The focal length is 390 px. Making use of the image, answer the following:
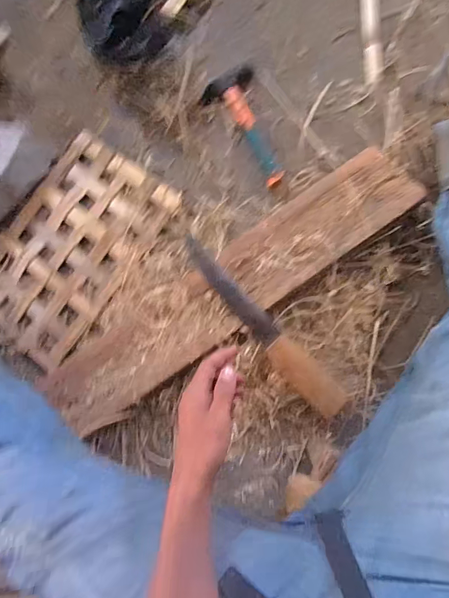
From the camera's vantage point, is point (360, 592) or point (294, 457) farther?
point (294, 457)

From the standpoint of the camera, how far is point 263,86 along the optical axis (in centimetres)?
65.4

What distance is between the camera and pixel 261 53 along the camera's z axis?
2.199 ft

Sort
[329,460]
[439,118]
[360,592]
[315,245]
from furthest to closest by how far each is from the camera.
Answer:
1. [439,118]
2. [315,245]
3. [329,460]
4. [360,592]

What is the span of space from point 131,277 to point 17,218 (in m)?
0.232

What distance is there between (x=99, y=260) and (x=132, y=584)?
17.74 inches

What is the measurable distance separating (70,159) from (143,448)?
1.624 ft

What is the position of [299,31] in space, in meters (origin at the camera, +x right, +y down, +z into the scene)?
(0.129, -0.458, 0.673)

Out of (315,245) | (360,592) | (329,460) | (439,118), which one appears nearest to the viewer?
(360,592)

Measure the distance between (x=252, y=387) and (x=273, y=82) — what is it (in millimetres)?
500

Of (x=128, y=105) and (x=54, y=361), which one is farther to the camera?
(x=128, y=105)

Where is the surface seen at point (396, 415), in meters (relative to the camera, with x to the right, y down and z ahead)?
(0.192, 0.130, 0.439)

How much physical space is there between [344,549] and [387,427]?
0.133 m

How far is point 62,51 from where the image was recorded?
71.1 centimetres

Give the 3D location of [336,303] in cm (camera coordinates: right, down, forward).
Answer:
(16.5, 0.6, 58.2)

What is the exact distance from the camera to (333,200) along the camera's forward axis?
578 millimetres

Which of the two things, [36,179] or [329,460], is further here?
[36,179]

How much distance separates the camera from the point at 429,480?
0.380 m

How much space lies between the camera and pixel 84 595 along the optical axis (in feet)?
1.252

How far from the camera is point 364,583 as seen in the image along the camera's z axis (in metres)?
0.335

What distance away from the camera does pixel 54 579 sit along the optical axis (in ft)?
1.314

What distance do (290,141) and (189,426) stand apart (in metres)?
0.479

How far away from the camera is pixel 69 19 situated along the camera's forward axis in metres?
0.712
